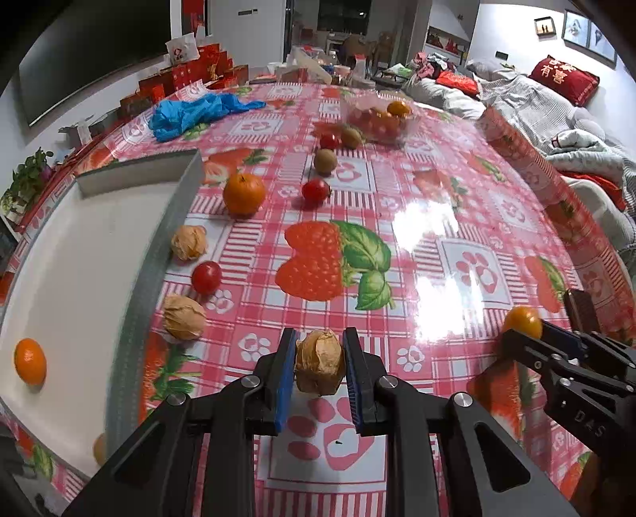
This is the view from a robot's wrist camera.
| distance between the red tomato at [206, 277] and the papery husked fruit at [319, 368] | 95 mm |
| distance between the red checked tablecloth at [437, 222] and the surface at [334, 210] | 104 mm |
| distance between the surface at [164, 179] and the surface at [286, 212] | 151 mm |
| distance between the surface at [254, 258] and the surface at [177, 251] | 60 mm |
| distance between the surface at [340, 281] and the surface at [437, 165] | 249 mm |
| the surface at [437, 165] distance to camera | 293 mm |
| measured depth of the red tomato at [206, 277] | 146 mm |
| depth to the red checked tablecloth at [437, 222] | 219 mm |
